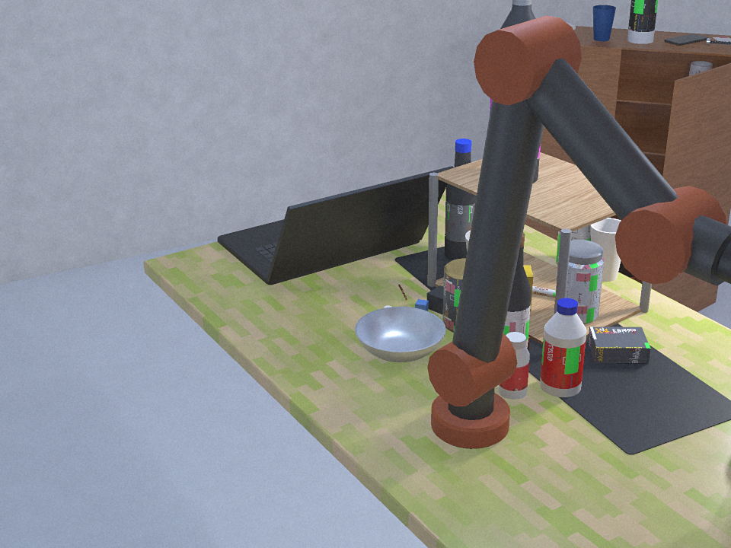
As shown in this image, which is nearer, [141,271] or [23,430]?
[23,430]

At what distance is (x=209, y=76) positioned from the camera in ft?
13.048

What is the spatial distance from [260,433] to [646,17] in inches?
73.96

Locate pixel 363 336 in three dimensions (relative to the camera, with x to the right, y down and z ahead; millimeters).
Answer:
(-3, 101, 1672)

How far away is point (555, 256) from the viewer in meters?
1.974

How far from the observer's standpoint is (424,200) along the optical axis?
1913mm

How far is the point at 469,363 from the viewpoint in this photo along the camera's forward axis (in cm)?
137.5

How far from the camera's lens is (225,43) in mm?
3953

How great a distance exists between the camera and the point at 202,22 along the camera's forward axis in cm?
387.9

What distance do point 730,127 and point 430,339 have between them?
209.9 centimetres

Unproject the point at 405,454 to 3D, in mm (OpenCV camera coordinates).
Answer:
(56, 252, 1425)

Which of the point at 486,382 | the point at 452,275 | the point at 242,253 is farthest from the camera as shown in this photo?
the point at 242,253

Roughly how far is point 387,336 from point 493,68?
64.0 centimetres

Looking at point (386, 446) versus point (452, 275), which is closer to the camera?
point (386, 446)

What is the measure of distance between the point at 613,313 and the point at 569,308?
0.294 meters

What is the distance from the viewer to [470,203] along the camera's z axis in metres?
1.910

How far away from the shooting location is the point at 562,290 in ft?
5.239
